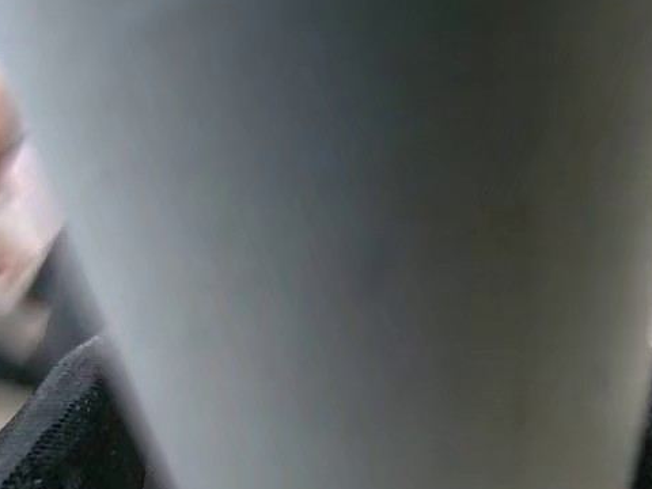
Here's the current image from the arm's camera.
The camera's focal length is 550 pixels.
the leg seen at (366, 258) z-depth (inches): 2
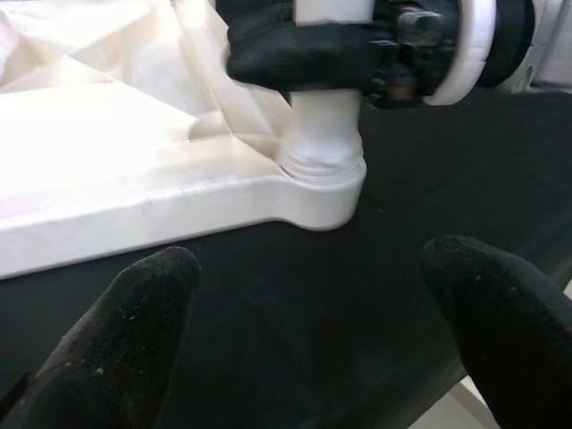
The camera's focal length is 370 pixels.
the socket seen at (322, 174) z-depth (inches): 8
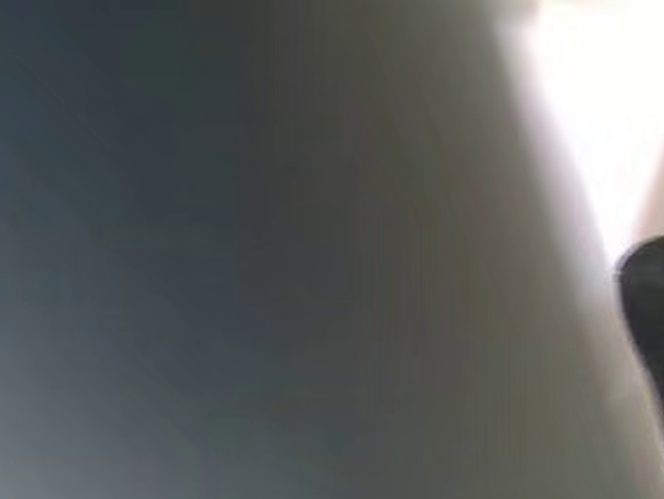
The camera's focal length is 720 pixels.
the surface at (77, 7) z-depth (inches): 3
